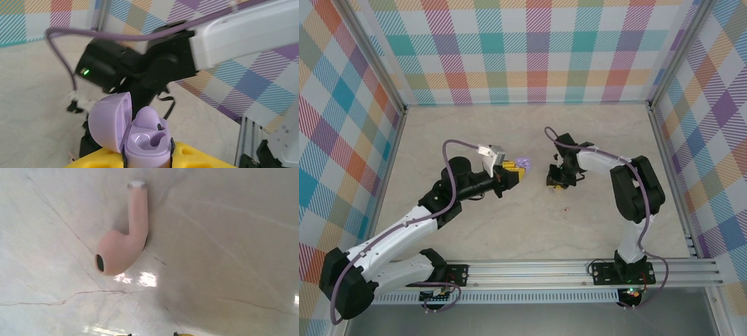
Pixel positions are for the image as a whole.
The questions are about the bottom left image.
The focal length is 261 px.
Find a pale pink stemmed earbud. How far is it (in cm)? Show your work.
Location: (122, 244)
Endpoints: (106, 274), (148, 193)
Span in pixels = √((148 − 106)² + (274 − 193)²) = 91 px
True span ≈ 2.9 cm
Distance from the camera = focal length × true span / span in pixels = 261 × 2.9 / 91 = 8.3 cm
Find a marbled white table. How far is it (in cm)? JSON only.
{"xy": [257, 190], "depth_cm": 7.1}
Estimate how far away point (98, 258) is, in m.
0.08
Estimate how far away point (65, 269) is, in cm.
11.3
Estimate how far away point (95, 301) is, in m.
0.12
